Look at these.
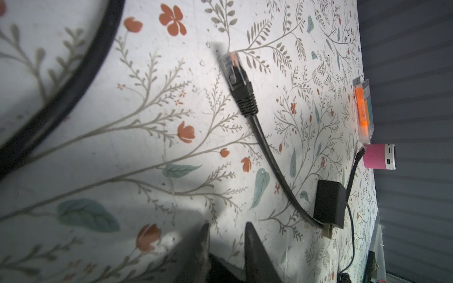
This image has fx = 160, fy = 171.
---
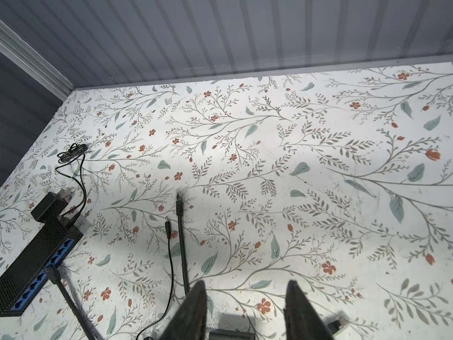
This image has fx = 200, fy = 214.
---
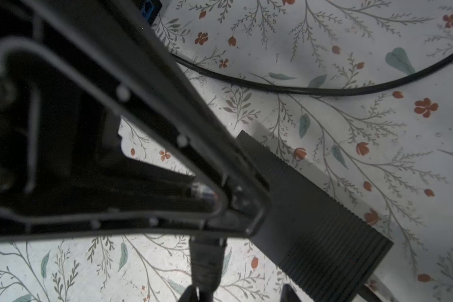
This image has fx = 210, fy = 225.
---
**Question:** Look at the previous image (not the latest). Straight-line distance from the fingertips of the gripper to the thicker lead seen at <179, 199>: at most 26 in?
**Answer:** Yes

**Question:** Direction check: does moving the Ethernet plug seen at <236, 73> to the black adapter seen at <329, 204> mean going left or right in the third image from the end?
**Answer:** Right

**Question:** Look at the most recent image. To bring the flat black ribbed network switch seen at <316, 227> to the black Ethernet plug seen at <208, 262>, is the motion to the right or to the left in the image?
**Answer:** Left

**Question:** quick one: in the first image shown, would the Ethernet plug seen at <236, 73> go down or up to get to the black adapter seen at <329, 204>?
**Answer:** Down

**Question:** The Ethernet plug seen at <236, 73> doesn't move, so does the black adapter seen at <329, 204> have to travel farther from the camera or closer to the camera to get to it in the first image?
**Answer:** Closer

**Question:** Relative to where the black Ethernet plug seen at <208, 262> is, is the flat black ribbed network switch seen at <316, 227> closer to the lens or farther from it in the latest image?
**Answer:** Farther

